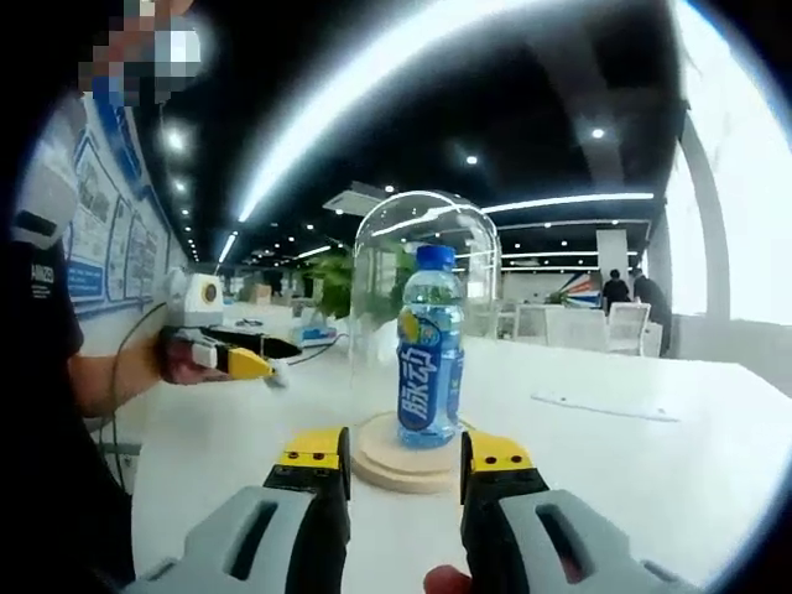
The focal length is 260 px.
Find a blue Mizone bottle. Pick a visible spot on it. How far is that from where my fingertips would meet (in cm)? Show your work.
Where the fingertips would meet: at (428, 411), depth ~ 12.8 cm
Blue Mizone bottle: at (432, 353), depth ~ 23.6 cm
Forward = object depth - fingertip depth = 23.6 - 12.8 = 10.8 cm
Right of the fingertips ~ 1.2 cm
Down from the fingertips ~ -1.1 cm
Straight-line distance = sqrt(forward**2 + right**2 + down**2) = sqrt(10.8**2 + 1.2**2 + (-1.1)**2) = 10.9 cm
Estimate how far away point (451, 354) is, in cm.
24.1
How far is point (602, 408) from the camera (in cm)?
32.1
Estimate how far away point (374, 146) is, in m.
2.736
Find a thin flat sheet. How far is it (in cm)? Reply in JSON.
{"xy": [605, 407], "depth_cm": 32.2}
